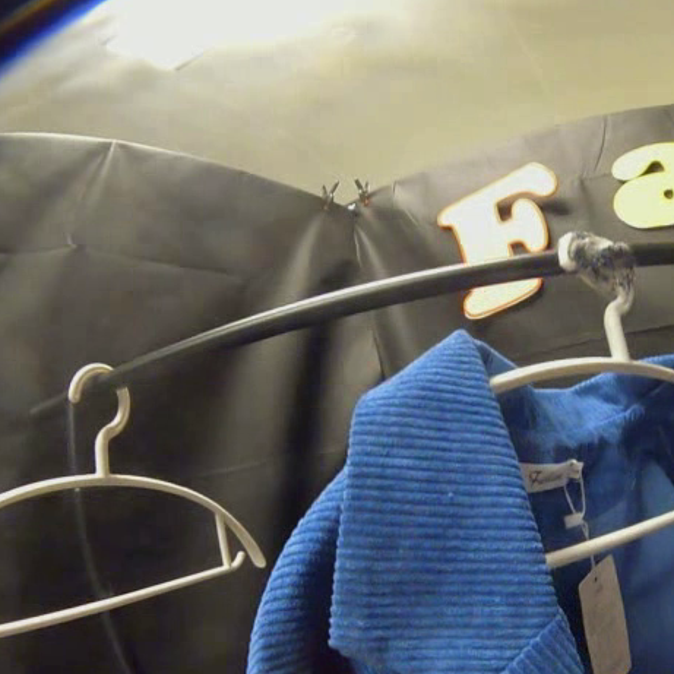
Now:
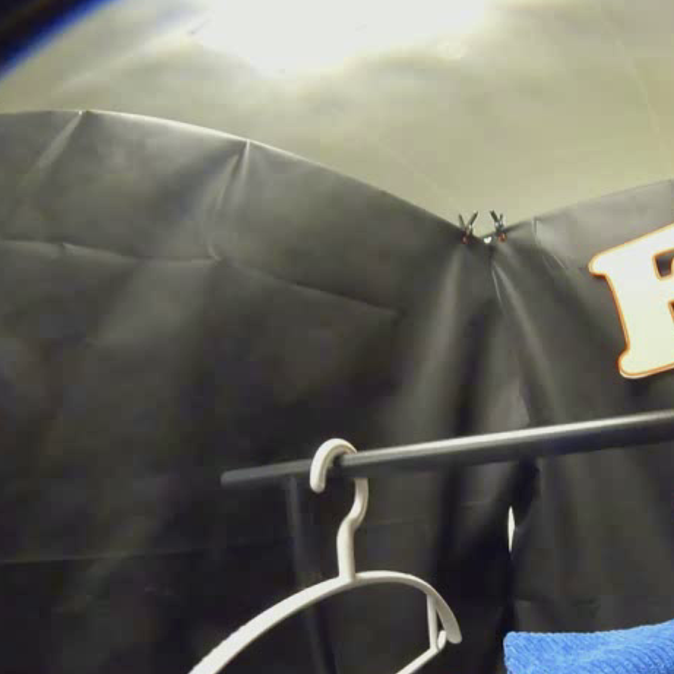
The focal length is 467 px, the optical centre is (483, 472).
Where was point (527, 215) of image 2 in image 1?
[388, 180]
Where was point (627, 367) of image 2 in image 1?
[471, 309]
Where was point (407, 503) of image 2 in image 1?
[250, 450]
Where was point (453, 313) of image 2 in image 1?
[305, 275]
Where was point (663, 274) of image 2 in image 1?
[503, 218]
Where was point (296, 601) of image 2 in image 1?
[46, 484]
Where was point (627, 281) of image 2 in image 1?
[471, 229]
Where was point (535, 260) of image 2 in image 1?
[393, 221]
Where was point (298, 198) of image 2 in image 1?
[154, 183]
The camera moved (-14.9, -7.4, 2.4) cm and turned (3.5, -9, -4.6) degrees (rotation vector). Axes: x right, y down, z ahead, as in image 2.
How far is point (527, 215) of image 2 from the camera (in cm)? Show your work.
In image 1: (388, 180)
Lens distortion: too large to triangulate
Estimated depth ≈ 117.7 cm
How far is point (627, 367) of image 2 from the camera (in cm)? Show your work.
In image 1: (471, 309)
Lens distortion: too large to triangulate
Estimated depth ≈ 91.5 cm
